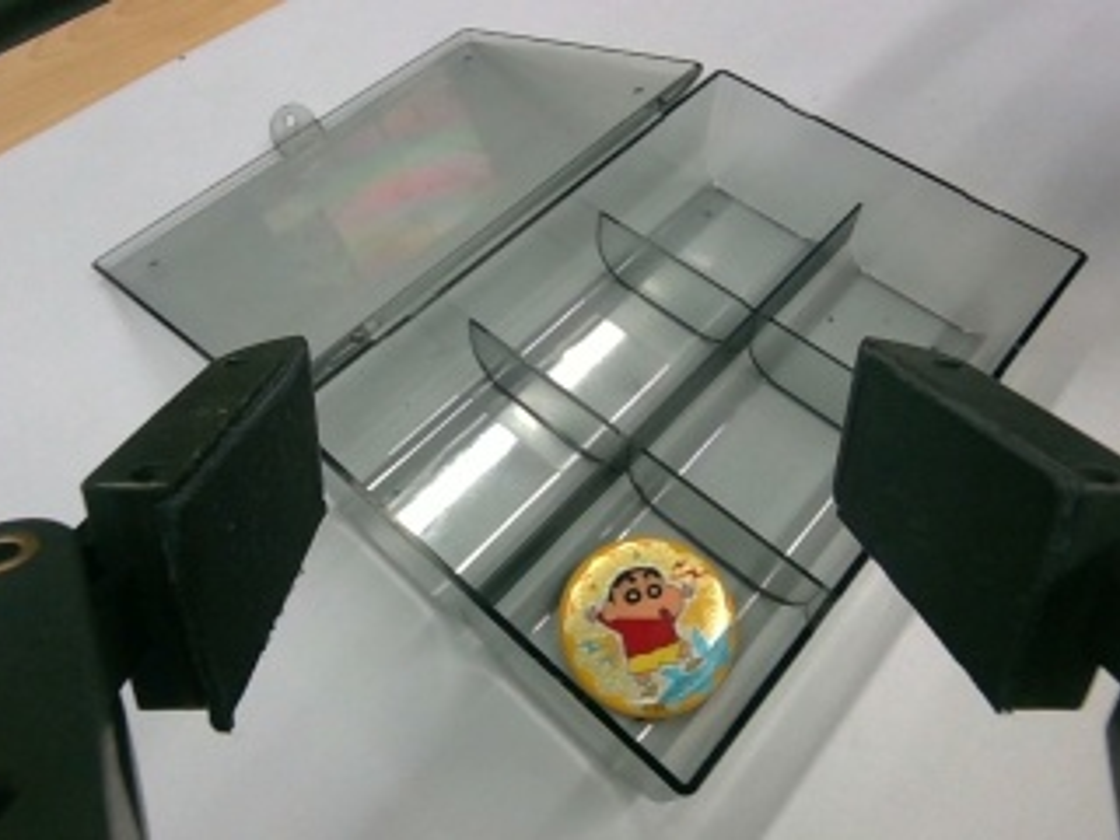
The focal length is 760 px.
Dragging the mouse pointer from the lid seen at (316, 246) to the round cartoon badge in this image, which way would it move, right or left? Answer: Right
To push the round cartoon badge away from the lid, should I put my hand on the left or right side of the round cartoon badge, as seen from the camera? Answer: Left
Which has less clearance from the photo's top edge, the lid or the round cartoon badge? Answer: The lid
